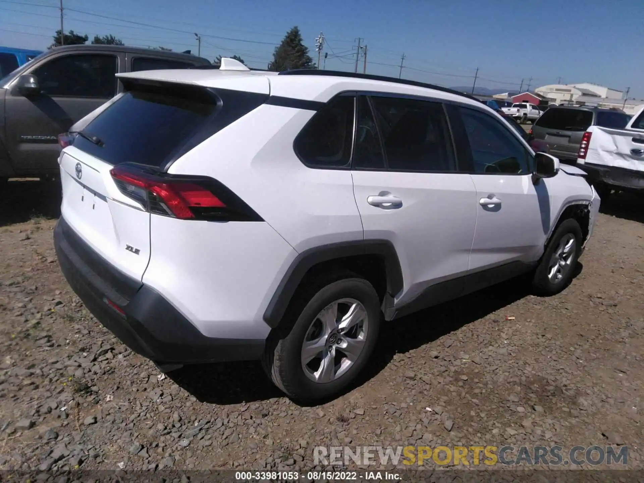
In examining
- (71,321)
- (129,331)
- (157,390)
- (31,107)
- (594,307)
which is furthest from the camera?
(31,107)

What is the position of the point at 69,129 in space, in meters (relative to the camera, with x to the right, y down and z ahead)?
(-1.68, -0.74, 3.28)

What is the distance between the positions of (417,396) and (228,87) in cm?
218

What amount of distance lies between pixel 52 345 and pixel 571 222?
4.50m

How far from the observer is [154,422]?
272cm

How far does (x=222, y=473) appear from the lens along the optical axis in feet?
8.00

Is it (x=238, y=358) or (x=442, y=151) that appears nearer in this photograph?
(x=238, y=358)

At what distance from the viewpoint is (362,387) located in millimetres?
3199

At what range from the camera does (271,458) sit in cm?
256

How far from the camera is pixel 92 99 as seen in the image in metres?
5.94

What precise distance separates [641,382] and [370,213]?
246 centimetres

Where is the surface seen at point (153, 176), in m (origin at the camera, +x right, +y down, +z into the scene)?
(-0.76, -0.29, 2.21)

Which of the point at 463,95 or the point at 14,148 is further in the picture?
the point at 14,148

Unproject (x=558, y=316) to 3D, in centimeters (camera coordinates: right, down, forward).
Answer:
(217, 68, 450)

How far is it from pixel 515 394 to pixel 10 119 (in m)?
5.76

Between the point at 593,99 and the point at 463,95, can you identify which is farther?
the point at 593,99

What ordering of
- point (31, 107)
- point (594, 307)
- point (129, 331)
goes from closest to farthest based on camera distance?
point (129, 331), point (594, 307), point (31, 107)

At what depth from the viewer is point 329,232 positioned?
2578 millimetres

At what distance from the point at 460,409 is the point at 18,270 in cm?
381

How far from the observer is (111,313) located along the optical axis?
2420 millimetres

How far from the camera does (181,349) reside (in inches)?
91.7

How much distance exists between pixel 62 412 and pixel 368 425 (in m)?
1.71

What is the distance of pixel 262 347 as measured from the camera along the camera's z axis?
2.51m
